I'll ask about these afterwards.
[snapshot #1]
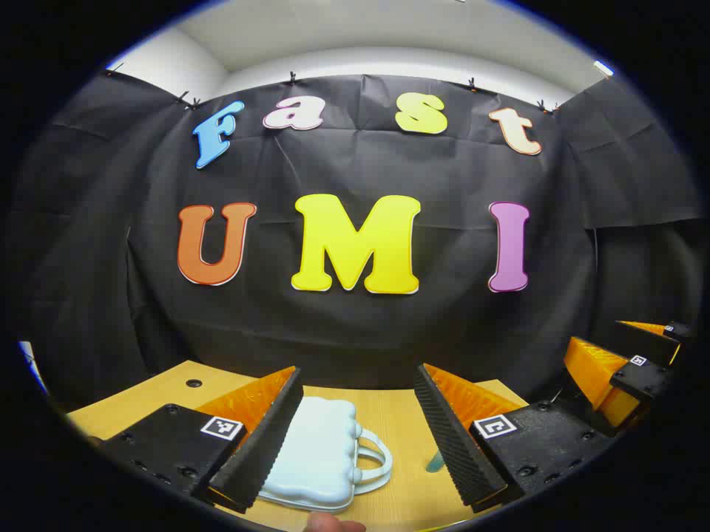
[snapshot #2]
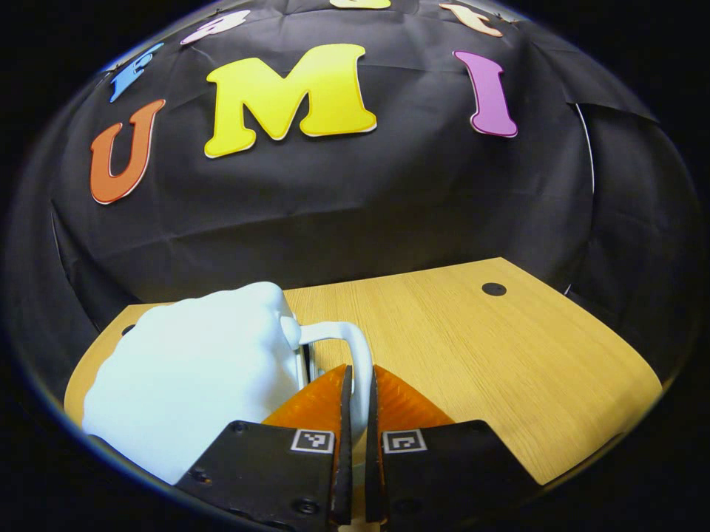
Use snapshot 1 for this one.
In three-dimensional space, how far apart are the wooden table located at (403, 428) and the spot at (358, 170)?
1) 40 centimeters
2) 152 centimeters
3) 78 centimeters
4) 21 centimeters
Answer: 3
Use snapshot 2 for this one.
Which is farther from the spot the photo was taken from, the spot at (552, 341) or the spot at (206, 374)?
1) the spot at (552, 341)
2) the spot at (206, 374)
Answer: 1
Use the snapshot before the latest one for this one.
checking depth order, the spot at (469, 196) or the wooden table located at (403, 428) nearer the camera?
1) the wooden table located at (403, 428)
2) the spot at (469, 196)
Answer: 1
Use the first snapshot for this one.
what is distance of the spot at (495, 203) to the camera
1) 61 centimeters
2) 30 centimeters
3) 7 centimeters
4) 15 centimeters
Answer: 1
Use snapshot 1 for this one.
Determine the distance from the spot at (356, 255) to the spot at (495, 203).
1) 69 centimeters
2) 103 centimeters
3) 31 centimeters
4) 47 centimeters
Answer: 4
